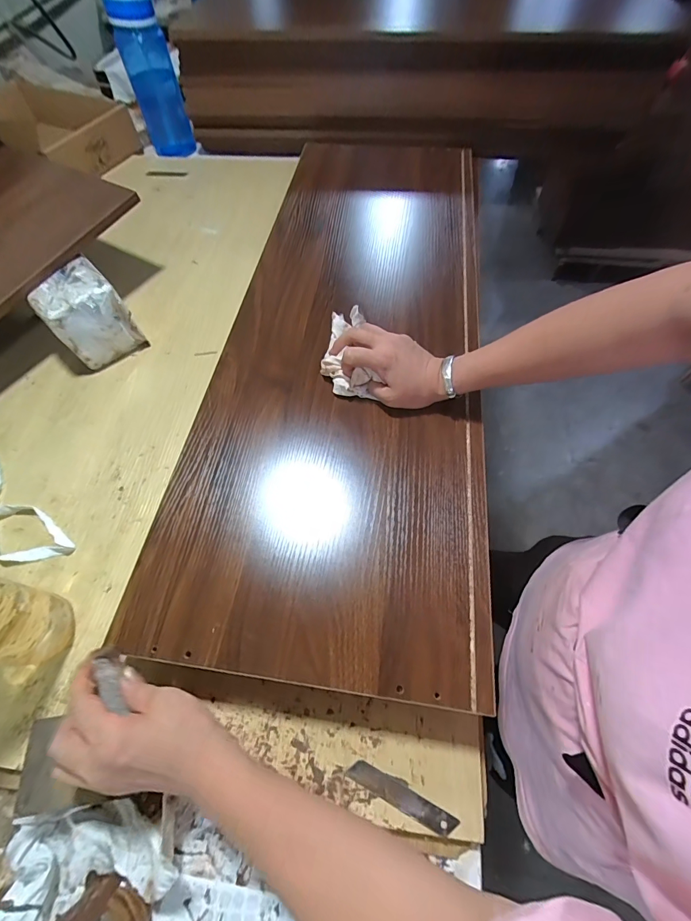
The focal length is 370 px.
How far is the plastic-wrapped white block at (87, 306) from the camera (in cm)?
57.6
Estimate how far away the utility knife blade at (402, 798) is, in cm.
33.3
